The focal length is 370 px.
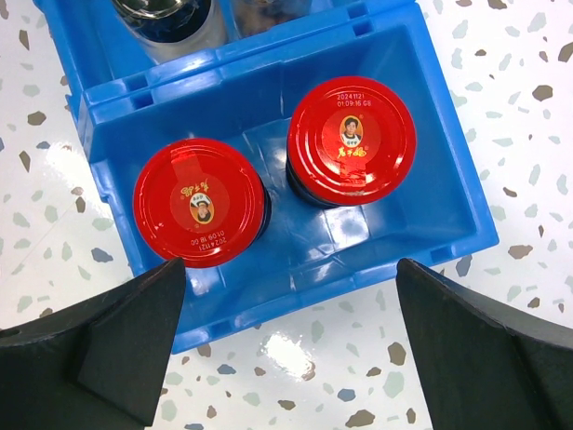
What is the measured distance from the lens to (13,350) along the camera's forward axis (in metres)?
0.063

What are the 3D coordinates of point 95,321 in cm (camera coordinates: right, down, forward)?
(-4.5, 2.5, 8.7)

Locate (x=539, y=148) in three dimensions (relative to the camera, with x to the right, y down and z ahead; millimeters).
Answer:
(230, -60, 325)

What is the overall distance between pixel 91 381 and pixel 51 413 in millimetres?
12

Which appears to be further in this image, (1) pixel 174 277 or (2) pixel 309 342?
(2) pixel 309 342

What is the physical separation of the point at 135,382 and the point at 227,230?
90 mm

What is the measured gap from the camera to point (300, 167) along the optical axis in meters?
0.185

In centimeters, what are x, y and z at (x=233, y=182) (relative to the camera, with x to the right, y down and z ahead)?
(-2.7, -1.6, 18.4)

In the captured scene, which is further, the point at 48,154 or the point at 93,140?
the point at 48,154

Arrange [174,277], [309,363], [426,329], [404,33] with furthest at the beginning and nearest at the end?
[309,363]
[404,33]
[174,277]
[426,329]

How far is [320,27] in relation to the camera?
214 mm

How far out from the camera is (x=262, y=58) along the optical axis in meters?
0.213

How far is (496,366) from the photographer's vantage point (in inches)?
2.79

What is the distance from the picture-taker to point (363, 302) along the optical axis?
0.321 metres

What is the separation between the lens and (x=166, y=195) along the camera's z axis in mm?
185

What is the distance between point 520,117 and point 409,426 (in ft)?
0.971

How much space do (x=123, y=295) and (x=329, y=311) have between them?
0.241 m

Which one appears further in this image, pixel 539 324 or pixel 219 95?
pixel 219 95

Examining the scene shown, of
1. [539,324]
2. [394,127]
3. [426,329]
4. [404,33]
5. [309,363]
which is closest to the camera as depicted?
[539,324]

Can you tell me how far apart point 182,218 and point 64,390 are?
115mm

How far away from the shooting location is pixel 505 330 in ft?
0.234

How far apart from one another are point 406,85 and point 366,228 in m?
0.128

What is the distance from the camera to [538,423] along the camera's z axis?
6.2 cm
